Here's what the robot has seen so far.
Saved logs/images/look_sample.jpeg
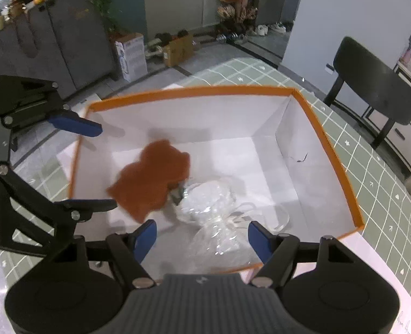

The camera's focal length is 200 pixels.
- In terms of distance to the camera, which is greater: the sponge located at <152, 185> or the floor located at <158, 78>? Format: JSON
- {"result": "floor"}
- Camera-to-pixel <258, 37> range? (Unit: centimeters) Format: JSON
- {"result_cm": 223}
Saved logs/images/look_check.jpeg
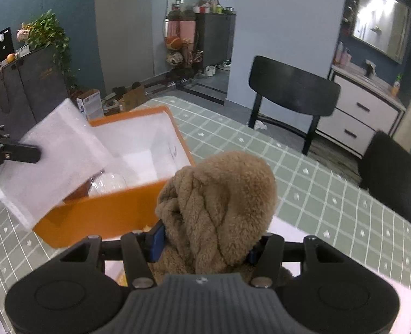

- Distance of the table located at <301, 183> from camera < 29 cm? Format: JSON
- {"result": false}
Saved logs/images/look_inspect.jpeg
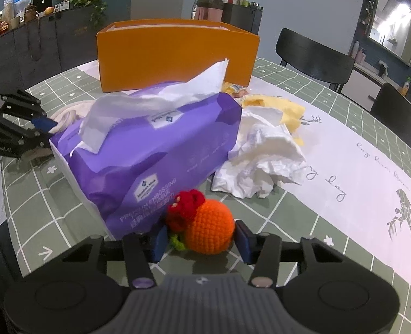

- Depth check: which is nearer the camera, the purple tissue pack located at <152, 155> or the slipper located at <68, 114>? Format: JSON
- {"result": "purple tissue pack"}
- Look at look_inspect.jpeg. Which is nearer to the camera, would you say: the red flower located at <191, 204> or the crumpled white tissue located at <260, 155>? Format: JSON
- {"result": "red flower"}
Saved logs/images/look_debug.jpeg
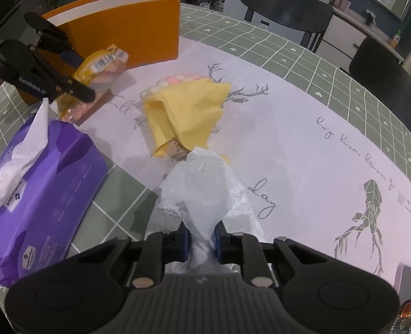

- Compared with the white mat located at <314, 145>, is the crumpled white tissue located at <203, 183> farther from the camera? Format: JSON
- {"result": false}
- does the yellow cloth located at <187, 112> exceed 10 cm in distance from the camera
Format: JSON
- {"result": true}
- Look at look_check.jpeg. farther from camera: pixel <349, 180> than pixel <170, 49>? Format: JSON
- {"result": false}
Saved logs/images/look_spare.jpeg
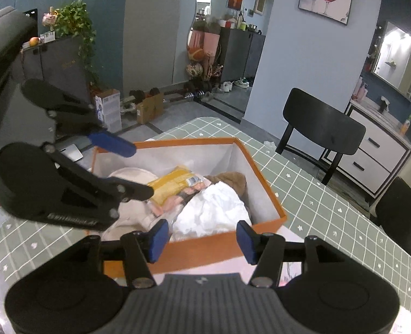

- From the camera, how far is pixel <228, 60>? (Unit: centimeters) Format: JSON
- {"result_cm": 272}
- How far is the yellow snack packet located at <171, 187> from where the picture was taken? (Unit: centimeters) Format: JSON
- {"result_cm": 34}
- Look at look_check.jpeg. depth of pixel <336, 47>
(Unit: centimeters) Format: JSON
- {"result_cm": 115}
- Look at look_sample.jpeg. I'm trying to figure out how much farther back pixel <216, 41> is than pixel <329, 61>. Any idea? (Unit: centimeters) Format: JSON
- {"result_cm": 67}
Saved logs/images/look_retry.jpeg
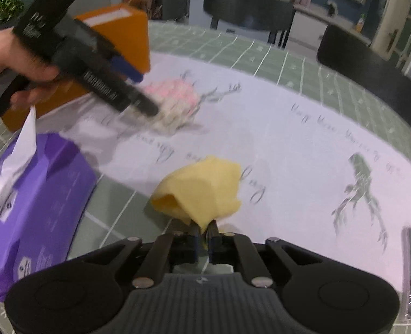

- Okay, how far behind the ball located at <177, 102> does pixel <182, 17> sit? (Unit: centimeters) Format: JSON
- {"result_cm": 247}
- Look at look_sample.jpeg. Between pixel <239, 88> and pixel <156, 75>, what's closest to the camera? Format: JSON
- {"result": "pixel <239, 88>"}
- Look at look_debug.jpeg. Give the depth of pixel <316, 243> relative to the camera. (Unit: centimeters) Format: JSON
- {"result_cm": 19}
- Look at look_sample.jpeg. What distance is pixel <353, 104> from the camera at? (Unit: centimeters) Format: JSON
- {"result_cm": 137}
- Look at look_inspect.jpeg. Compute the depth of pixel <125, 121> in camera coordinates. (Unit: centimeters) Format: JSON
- {"result_cm": 12}
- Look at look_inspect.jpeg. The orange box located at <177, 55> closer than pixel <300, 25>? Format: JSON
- {"result": true}
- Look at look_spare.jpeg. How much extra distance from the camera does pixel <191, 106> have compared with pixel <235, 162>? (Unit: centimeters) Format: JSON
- {"result_cm": 192}
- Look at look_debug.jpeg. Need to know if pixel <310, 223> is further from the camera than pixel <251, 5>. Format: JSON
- {"result": false}
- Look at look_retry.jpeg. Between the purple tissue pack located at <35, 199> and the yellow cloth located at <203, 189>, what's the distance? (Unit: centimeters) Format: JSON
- {"result_cm": 12}
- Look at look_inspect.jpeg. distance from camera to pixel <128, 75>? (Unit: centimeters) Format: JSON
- {"result_cm": 31}
